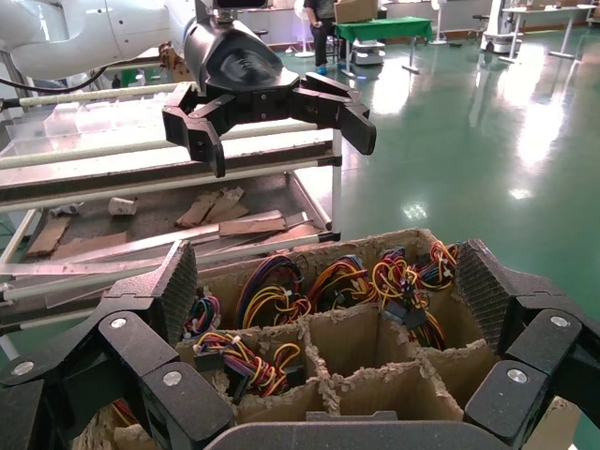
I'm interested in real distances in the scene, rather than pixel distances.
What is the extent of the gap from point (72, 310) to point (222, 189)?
2.477ft

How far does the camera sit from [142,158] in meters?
1.114

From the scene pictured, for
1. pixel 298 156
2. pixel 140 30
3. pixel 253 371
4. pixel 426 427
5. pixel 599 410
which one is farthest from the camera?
pixel 298 156

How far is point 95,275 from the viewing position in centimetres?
121.9

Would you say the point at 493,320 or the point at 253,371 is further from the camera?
the point at 253,371

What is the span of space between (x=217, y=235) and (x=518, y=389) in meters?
1.396

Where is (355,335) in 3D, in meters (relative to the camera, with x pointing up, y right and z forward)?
(-0.122, 0.062, 0.452)

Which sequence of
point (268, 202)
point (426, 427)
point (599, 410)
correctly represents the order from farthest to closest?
point (268, 202), point (599, 410), point (426, 427)

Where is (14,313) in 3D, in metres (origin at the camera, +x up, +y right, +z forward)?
(-0.257, -0.826, 1.166)

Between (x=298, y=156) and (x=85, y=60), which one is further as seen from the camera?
(x=298, y=156)

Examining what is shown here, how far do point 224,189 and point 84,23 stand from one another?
1.267 meters

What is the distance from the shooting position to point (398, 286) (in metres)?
0.424

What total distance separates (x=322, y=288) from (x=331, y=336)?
6.2 cm

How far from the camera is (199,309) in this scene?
41.4cm

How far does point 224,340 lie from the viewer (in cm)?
37.2

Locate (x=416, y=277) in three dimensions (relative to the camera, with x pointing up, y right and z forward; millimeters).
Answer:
(-57, 125, 437)

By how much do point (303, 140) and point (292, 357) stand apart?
2.814 ft

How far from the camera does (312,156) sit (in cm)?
117.6

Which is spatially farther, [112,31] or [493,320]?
[112,31]

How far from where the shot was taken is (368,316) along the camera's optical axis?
44.7 centimetres

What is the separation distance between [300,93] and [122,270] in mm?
1098

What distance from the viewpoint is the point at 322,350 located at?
1.463 ft

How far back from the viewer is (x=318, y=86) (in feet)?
1.158
